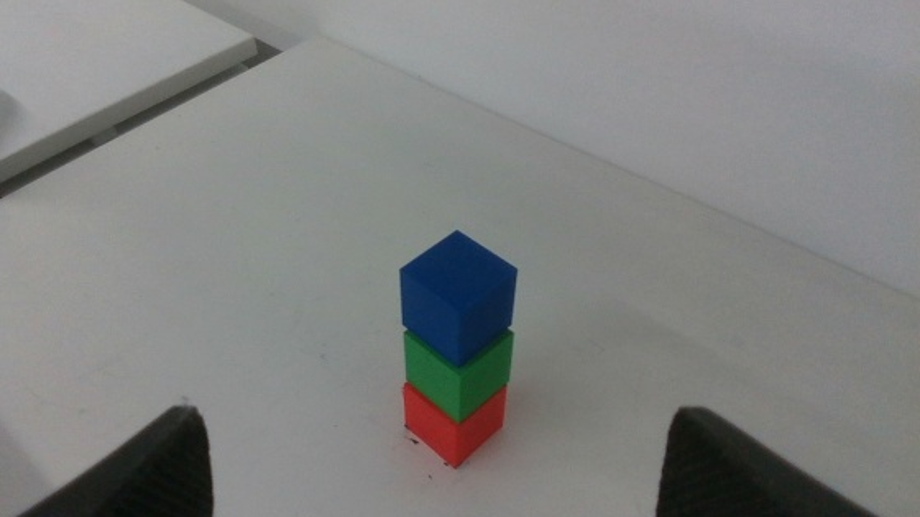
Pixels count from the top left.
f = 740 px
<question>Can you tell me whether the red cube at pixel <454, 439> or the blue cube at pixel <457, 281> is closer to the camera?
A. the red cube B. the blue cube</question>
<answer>B. the blue cube</answer>
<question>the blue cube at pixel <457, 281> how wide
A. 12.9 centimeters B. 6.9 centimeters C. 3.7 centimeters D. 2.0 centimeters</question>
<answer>B. 6.9 centimeters</answer>
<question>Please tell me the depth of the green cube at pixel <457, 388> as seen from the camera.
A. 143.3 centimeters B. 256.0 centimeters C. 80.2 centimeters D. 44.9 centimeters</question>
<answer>D. 44.9 centimeters</answer>
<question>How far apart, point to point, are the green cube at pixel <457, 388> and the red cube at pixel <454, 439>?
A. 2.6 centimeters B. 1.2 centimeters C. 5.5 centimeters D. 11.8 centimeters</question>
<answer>C. 5.5 centimeters</answer>
